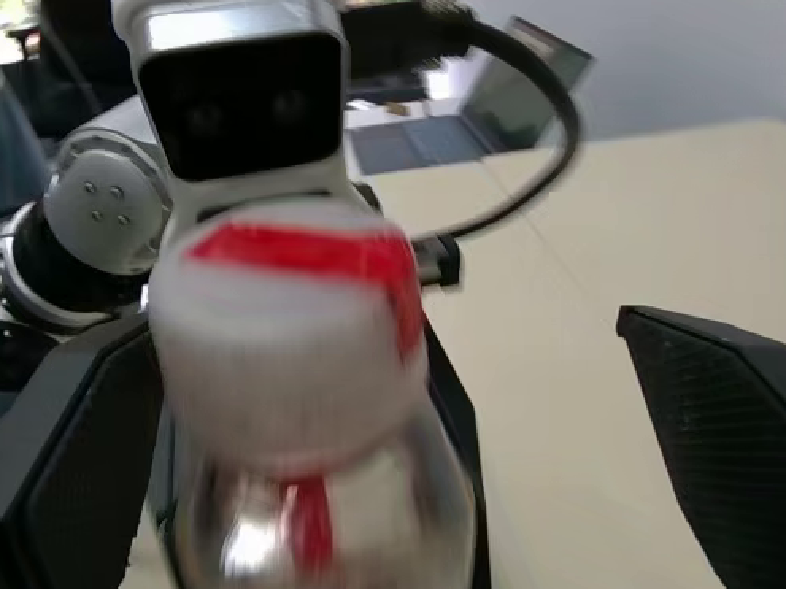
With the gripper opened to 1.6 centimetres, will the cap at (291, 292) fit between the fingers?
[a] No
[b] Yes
a
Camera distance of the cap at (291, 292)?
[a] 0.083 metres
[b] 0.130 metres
a
